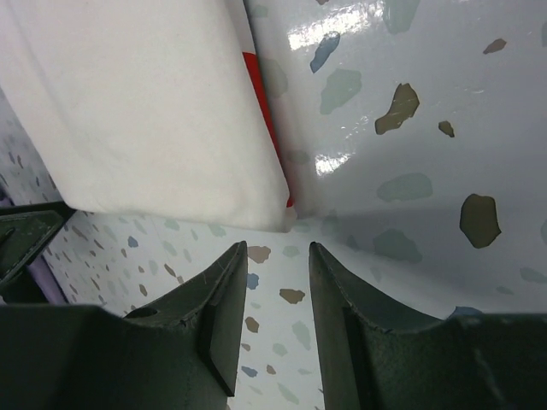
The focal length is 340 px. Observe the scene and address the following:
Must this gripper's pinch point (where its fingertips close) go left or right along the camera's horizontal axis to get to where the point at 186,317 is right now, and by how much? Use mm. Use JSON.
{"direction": "left", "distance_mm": 18}

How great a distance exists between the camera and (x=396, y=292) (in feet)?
0.488

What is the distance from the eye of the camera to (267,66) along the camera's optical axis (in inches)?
5.36

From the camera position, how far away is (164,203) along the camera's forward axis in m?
0.196

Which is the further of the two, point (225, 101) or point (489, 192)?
point (225, 101)

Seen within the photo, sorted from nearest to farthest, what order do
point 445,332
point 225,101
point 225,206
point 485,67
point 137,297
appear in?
point 445,332 → point 485,67 → point 225,101 → point 225,206 → point 137,297

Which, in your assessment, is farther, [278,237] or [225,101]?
[278,237]

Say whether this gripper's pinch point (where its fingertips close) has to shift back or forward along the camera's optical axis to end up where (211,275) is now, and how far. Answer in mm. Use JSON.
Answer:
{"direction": "back", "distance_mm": 48}

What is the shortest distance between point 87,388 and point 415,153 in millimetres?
114

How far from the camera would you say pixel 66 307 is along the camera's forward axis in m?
0.034

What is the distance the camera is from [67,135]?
0.763ft

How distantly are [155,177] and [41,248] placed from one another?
0.209 metres

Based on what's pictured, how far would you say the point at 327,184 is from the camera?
145 mm

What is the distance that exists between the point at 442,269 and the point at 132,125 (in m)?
0.167

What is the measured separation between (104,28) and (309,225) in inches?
5.41

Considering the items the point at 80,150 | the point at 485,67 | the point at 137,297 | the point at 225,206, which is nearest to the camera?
the point at 485,67

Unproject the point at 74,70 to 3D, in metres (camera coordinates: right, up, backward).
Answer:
(-0.117, 0.080, -0.189)

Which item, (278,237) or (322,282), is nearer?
(322,282)

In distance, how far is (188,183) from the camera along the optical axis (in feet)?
0.576

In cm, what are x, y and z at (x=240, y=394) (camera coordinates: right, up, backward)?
(-3.6, -16.5, -29.9)

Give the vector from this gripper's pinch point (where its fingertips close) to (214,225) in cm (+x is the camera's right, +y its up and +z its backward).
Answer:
(-3.9, 0.8, -5.8)

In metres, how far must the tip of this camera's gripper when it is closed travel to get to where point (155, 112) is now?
0.091

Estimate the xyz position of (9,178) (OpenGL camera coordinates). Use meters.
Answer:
(-0.349, 0.040, -0.428)

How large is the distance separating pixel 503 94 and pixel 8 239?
351 millimetres

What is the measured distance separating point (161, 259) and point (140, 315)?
0.213m

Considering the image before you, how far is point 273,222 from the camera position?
0.154 m

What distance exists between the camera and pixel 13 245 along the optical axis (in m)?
0.281
